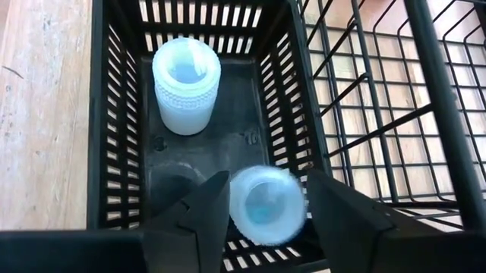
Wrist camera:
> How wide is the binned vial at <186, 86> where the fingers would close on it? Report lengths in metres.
0.031m
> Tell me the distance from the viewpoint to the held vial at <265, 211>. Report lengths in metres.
0.103m
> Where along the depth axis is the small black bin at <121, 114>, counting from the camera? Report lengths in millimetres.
133mm
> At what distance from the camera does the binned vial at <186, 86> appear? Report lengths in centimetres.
11.5cm
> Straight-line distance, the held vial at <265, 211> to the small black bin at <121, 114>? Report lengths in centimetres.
9.1cm
